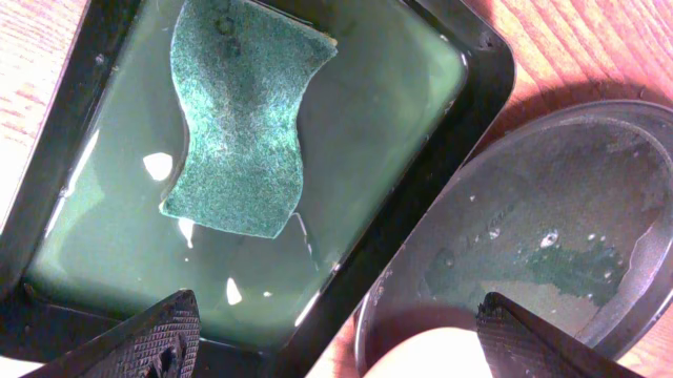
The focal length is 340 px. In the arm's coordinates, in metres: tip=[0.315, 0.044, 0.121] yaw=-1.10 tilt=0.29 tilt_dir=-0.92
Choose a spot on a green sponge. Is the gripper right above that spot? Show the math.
Green sponge: pixel (248, 56)
Going straight down, the gripper lands at: (282, 171)
Gap right in the image ≈ -0.014 m
Gap up in the image ≈ 0.063 m
Image right, in the arm's axes = (cos(yaw), sin(yaw)) = (cos(-1.10), sin(-1.10)) = (0.454, -0.891)
Image up, in the arm's axes = (-sin(yaw), cos(yaw)) = (0.891, 0.454)
Move = gap right × image right + gap up × image up = -0.014 × (0.454, -0.891) + 0.063 × (0.891, 0.454) = (0.050, 0.041) m
New position = tip + move = (0.315, 0.044) + (0.050, 0.041) = (0.365, 0.085) m
Distance to move = √(0.050² + 0.041²) = 0.065 m
Lined up (within 0.02 m)? 0.065 ≥ 0.02, so no
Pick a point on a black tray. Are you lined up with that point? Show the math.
Black tray: pixel (45, 329)
Going straight down, the gripper lands at: (282, 171)
Gap right in the image ≈ -0.139 m
Gap up in the image ≈ -0.082 m
Image right, in the arm's axes = (cos(yaw), sin(yaw)) = (cos(-1.10), sin(-1.10)) = (0.454, -0.891)
Image up, in the arm's axes = (-sin(yaw), cos(yaw)) = (0.891, 0.454)
Move = gap right × image right + gap up × image up = -0.139 × (0.454, -0.891) + (-0.082) × (0.891, 0.454) = (-0.136, 0.087) m
New position = tip + move = (0.315, 0.044) + (-0.136, 0.087) = (0.179, 0.131) m
Distance to move = √((-0.136)² + 0.087²) = 0.161 m
Lined up (within 0.02 m)? 0.161 ≥ 0.02, so no
